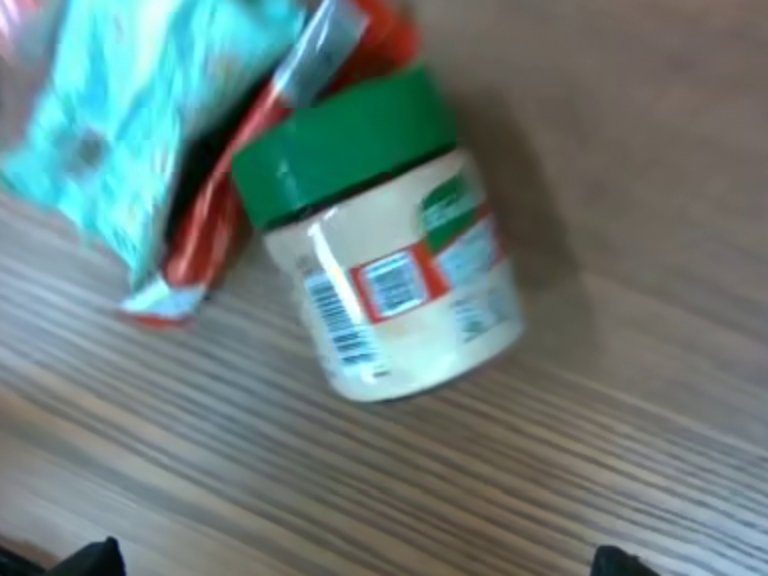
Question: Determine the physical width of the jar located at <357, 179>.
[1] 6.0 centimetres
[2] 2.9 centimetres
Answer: [1] 6.0 centimetres

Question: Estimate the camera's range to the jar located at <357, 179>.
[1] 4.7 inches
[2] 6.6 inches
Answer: [2] 6.6 inches

